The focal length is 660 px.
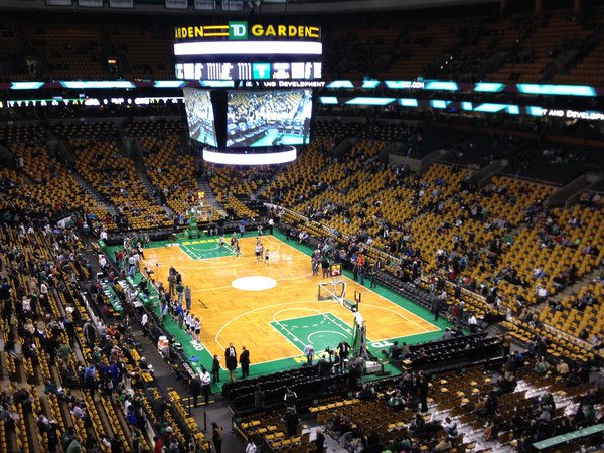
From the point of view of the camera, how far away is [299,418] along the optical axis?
65.8ft

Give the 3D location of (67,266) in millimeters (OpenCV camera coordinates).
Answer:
(-10377, 1763, 29181)

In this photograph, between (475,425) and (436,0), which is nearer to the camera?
(475,425)

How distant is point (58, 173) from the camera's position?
4550 cm

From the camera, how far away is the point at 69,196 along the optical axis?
42646 mm

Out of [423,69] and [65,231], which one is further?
[423,69]

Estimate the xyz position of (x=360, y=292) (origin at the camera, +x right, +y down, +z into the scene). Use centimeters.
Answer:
(279, 313, 3164)

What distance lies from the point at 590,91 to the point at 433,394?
20.9m

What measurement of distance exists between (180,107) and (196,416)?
38240 mm

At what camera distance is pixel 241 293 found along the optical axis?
30.8 meters

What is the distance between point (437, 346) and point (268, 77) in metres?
14.0

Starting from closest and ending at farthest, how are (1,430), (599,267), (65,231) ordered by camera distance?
(1,430) → (599,267) → (65,231)

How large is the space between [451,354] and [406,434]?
627cm

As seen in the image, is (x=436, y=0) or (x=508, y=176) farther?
(x=436, y=0)

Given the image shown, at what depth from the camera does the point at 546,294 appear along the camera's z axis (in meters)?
28.2

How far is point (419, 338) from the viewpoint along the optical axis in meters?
26.2

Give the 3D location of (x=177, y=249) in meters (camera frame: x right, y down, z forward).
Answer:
(-7.24, 1.32, 38.53)

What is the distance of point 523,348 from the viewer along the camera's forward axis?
25.5 meters

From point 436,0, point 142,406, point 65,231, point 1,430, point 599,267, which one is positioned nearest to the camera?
point 1,430

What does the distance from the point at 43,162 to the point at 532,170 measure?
32.2 meters

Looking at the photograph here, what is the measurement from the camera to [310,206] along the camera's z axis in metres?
44.0

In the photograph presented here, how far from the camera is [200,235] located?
4183 cm

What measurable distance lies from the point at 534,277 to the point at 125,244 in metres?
20.2
